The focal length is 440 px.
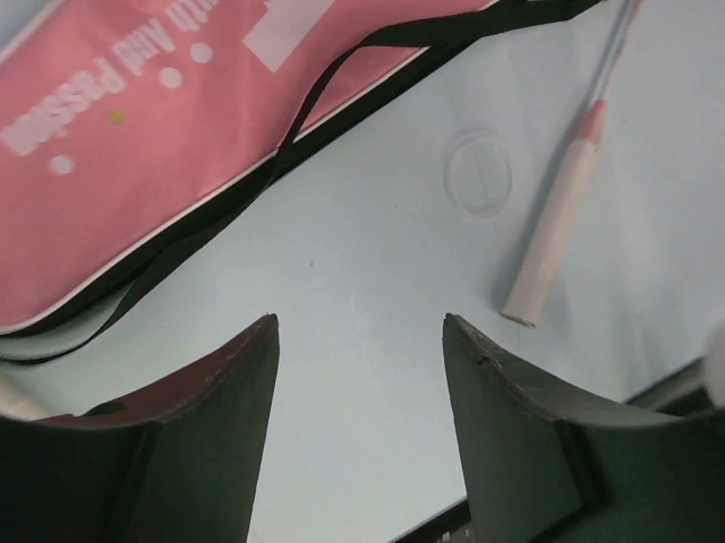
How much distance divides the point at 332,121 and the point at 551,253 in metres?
0.20

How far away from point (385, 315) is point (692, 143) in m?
0.37

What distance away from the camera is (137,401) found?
0.08m

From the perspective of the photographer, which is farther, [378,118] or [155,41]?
[378,118]

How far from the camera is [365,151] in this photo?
0.32 m

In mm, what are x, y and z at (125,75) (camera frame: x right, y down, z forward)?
(-136, -113, 247)

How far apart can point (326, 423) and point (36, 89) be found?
0.27m

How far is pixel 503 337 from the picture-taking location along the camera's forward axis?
37.9 cm

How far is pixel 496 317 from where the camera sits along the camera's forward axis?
0.37m

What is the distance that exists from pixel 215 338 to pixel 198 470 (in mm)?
222

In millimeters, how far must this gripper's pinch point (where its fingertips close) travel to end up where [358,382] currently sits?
193

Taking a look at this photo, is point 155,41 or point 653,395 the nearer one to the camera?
point 155,41

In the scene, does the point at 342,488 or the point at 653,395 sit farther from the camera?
the point at 653,395

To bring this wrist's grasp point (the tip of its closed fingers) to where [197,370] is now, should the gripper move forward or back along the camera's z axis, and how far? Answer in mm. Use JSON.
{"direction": "back", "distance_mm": 52}

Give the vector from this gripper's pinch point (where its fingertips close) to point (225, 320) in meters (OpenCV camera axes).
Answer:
(-0.091, 0.012, 0.142)

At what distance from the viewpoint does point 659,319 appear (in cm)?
45.1

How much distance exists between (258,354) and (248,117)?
19.8 centimetres

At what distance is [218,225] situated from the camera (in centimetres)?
26.7

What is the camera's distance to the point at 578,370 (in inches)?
16.35

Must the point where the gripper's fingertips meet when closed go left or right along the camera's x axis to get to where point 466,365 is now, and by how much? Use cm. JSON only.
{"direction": "right", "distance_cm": 2.8}

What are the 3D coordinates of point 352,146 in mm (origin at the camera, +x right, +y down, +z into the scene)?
(-10, -91, 313)

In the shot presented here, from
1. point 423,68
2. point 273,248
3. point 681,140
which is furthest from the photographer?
point 681,140

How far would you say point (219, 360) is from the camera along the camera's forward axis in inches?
4.12

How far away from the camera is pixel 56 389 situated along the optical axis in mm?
258

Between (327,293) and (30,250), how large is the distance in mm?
175

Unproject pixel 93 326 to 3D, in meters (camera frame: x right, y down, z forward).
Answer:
(-0.160, 0.030, 0.257)

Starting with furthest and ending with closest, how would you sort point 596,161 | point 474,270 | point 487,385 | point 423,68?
1. point 596,161
2. point 474,270
3. point 423,68
4. point 487,385
